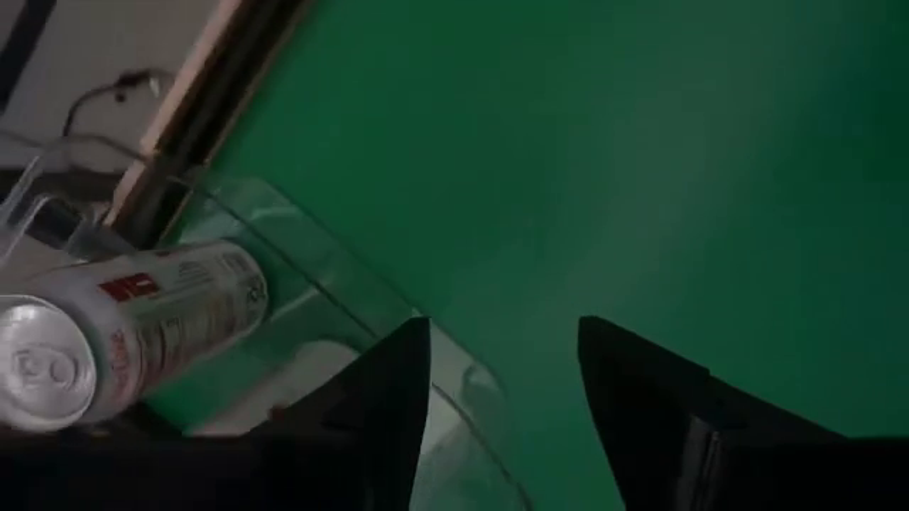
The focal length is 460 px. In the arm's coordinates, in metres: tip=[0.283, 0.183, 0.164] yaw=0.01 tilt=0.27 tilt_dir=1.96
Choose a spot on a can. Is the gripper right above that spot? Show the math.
Can: pixel (135, 330)
Spot straight below the gripper: (504, 265)
Error right in the picture ≈ -0.147 m
Error up in the picture ≈ -0.016 m
Picture right, in the arm's axes = (cos(yaw), sin(yaw)) = (cos(0.01), sin(0.01)) = (1.000, 0.010)
Picture up, in the arm's axes = (-sin(yaw), cos(yaw)) = (-0.010, 1.000)
Move = error right · picture right + error up · picture up = -0.147 · (1.000, 0.010) + (-0.016) · (-0.010, 1.000) = (-0.147, -0.017) m
New position = tip + move = (0.283, 0.183) + (-0.147, -0.017) = (0.136, 0.166) m
Distance to move = √((-0.147)² + (-0.017)²) = 0.148 m
Lined up (within 0.02 m)? 0.148 ≥ 0.02, so no
